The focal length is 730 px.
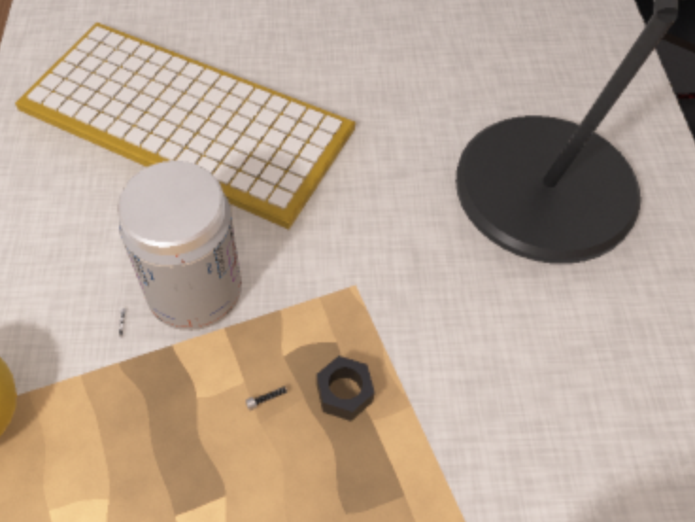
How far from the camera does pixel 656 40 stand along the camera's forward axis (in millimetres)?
439

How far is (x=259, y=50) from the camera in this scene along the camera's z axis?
0.748 metres

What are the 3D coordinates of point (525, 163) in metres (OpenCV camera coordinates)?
(0.156, -0.086, 0.658)

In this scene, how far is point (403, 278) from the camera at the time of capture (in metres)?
0.612

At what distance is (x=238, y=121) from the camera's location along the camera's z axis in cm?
67.3

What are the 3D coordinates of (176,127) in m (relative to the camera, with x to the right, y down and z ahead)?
(-0.159, -0.124, 0.668)

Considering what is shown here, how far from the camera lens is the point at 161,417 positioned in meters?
0.540

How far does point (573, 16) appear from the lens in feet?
2.590

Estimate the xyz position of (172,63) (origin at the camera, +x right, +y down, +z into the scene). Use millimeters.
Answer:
(-173, -195, 710)

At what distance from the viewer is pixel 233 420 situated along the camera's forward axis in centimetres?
54.2

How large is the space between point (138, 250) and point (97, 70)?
0.297 metres

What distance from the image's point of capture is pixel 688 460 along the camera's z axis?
0.543 meters

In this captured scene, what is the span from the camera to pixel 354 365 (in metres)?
0.547
